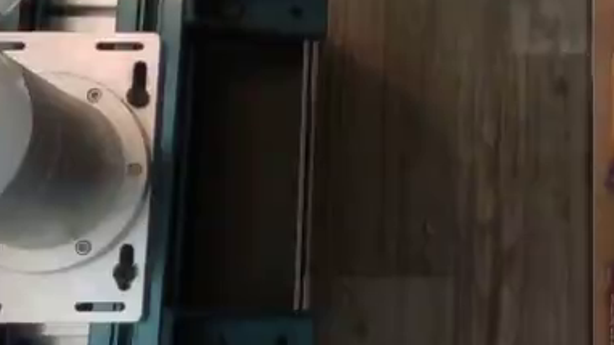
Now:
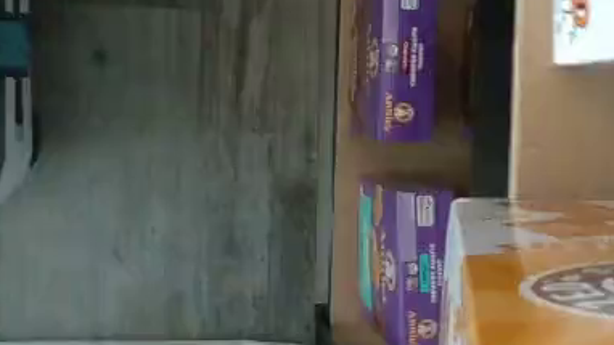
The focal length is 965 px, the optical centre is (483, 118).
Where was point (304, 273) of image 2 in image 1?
out of view
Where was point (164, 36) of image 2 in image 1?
[420, 306]
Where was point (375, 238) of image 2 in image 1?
out of view
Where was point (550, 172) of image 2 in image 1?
out of view
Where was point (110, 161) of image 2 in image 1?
out of view
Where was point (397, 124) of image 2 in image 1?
out of view
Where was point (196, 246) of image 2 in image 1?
out of view
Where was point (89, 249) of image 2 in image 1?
out of view
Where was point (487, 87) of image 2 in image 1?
out of view
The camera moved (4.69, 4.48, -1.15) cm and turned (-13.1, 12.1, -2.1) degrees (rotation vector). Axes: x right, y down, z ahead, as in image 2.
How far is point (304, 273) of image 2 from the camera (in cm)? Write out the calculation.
Match in image 1: out of view, so can't triangulate
Estimated depth ≈ 104.7 cm
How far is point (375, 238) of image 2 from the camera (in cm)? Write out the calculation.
Match in image 1: out of view, so can't triangulate
Estimated depth ≈ 88.6 cm
